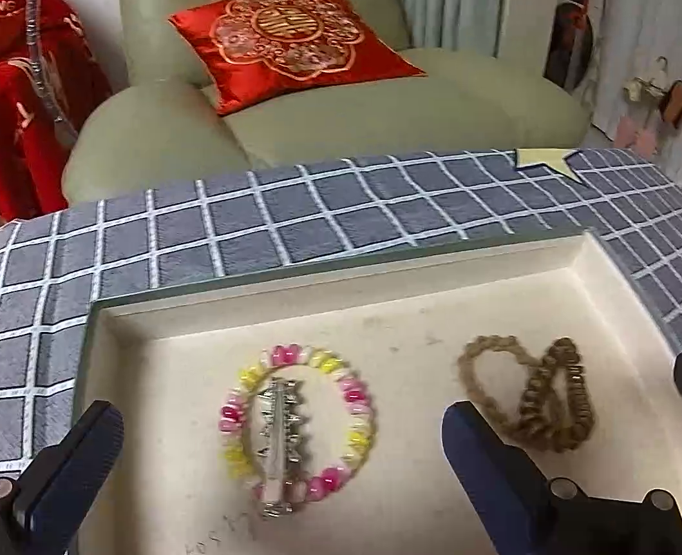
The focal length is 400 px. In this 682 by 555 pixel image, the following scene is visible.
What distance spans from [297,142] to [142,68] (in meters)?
0.578

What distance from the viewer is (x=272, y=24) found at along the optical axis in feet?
2.198

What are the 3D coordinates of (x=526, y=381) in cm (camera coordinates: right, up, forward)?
(9.4, -5.0, 17.8)

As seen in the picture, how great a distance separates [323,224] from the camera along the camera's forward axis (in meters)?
0.258

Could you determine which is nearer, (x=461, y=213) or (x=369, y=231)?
(x=369, y=231)

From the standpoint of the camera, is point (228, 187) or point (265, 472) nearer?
point (265, 472)

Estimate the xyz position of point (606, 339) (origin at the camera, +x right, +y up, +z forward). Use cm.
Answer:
(16.5, -3.5, 20.3)

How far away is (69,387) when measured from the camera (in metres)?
0.160

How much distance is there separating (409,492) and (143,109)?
62.1 centimetres

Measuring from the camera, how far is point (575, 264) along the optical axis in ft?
0.772

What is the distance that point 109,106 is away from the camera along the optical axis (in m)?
0.541

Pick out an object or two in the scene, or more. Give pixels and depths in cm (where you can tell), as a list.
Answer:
- silver hair clip [279, 450]: 14.2 cm
- grey checked cloth [22, 315]: 18.3 cm
- brown coil hair tie [563, 399]
- pink-and-yellow bead bracelet [360, 412]

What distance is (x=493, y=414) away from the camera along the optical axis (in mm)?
164

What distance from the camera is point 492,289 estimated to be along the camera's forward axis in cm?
22.1

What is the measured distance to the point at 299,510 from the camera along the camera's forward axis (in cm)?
13.2

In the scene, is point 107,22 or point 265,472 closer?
point 265,472

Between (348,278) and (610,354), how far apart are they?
16.4 centimetres

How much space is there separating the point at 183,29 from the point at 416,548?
0.943m
